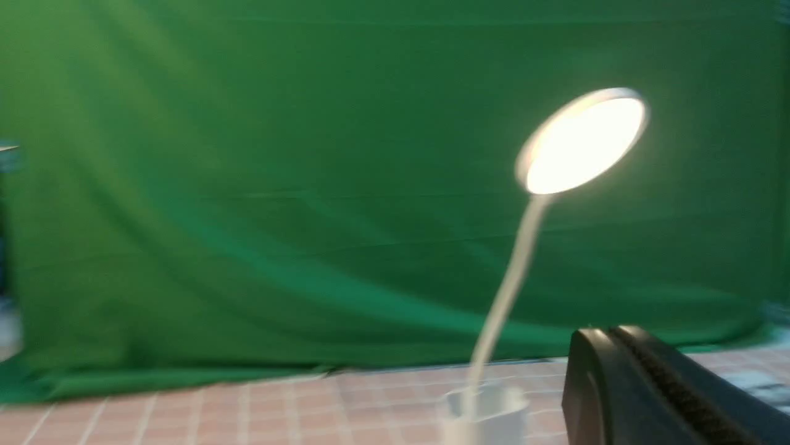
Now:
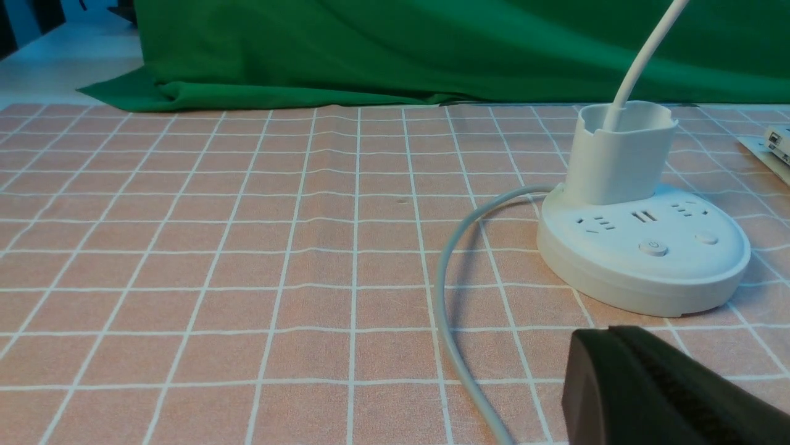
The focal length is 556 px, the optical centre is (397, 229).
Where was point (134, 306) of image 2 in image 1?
out of view
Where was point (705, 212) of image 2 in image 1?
out of view
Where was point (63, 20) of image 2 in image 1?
out of view
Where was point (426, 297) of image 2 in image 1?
out of view
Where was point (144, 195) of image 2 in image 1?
out of view
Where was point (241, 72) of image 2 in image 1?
[123, 360]
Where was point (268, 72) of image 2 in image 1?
[152, 357]
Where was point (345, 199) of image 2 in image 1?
out of view
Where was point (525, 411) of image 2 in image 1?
out of view
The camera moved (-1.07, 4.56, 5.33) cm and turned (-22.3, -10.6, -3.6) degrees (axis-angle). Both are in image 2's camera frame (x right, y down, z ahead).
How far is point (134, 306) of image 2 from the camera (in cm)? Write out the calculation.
Match in image 1: out of view, so can't triangulate
Estimated depth ≈ 33.9 cm
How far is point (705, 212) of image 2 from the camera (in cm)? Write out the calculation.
Match in image 1: out of view, so can't triangulate
Estimated depth ≈ 38.8 cm
